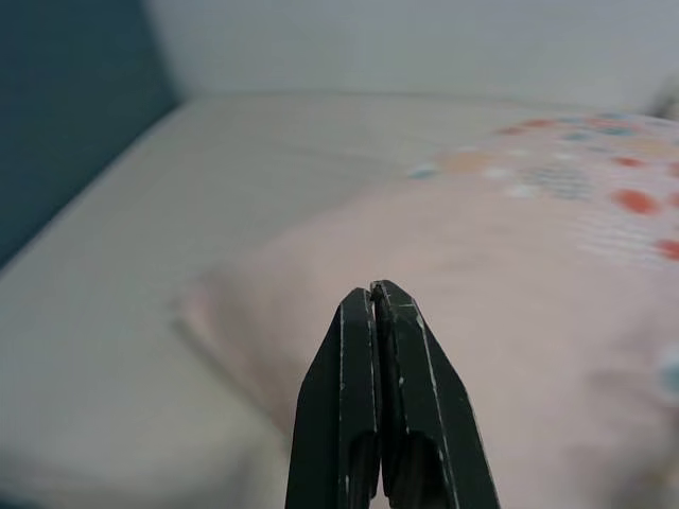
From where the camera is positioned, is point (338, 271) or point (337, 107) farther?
point (337, 107)

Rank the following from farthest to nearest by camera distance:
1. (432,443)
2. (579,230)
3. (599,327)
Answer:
1. (579,230)
2. (599,327)
3. (432,443)

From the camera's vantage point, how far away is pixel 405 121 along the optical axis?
864mm

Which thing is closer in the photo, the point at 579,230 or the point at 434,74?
the point at 579,230

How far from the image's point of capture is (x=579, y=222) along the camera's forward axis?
36.3cm

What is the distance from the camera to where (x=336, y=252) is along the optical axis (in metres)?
0.378

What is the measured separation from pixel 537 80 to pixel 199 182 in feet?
2.287

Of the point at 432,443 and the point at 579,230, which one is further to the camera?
the point at 579,230

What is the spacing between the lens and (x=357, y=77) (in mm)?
934

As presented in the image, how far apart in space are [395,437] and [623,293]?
0.320 meters

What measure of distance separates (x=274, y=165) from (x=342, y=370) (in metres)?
0.766

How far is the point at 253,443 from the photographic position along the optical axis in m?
0.409

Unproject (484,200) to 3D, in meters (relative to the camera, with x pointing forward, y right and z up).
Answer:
(0.394, 0.128, 0.047)

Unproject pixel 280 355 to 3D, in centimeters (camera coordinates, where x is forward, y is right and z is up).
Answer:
(34.0, -5.0, -8.1)

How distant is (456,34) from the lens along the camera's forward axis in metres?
0.843

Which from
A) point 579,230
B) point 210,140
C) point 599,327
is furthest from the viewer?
point 210,140

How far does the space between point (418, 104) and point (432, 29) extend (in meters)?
0.143

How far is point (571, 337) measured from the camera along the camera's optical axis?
298 millimetres

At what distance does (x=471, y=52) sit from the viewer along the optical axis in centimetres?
86.0

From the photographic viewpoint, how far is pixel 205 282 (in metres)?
0.447

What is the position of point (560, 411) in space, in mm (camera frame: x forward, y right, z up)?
(273, 138, -101)

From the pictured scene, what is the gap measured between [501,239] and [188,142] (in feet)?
2.311

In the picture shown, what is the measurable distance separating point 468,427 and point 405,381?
0.012m
